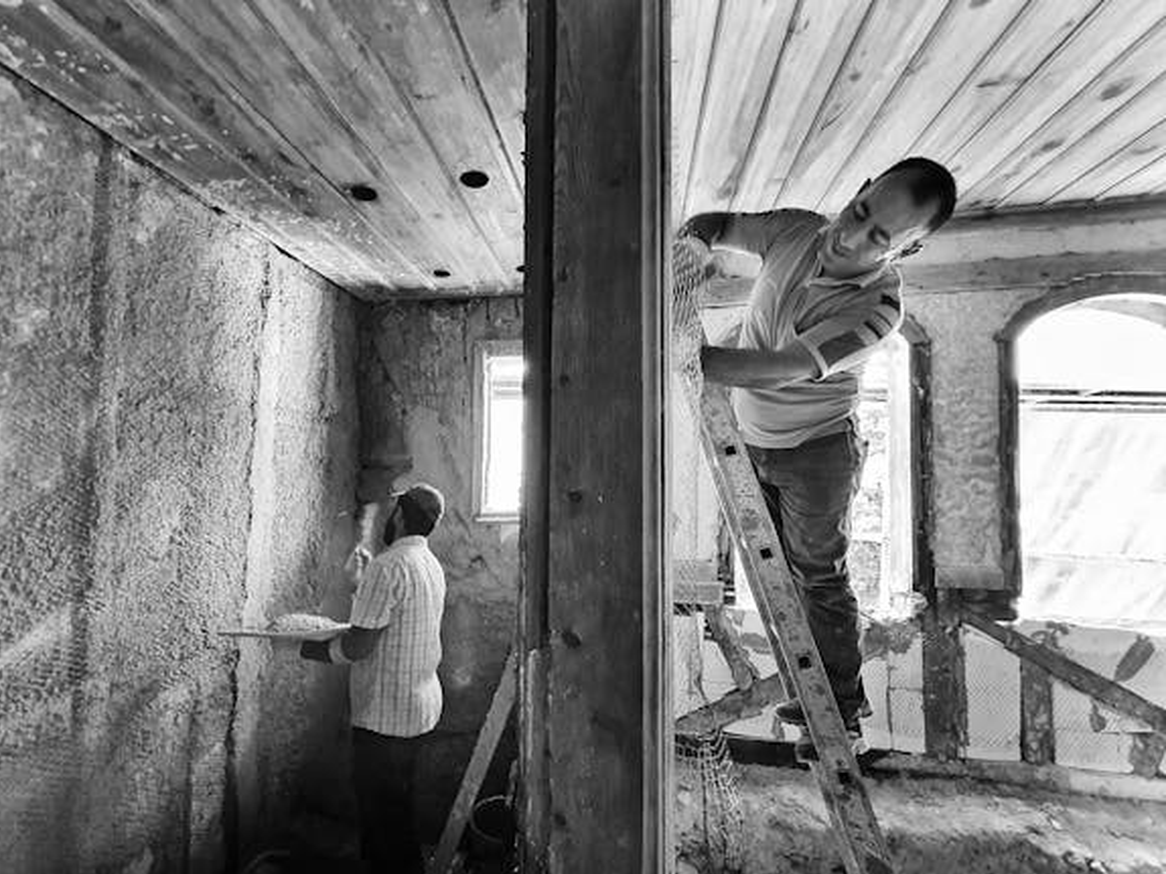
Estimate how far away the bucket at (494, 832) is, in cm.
288.1
